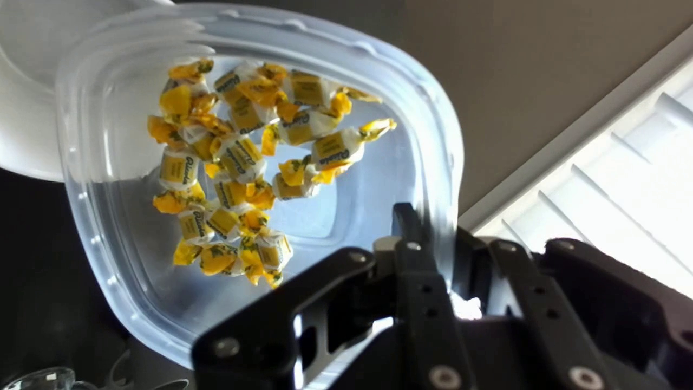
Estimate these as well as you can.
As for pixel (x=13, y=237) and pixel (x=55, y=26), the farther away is pixel (x=13, y=237).
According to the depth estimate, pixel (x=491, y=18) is 49 cm from the camera.
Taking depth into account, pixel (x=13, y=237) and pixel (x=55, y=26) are 24 cm apart.
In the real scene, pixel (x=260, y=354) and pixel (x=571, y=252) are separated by 9 cm, point to point.
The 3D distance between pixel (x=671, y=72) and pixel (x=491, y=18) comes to 32 cm.
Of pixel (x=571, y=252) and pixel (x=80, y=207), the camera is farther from pixel (x=80, y=207).
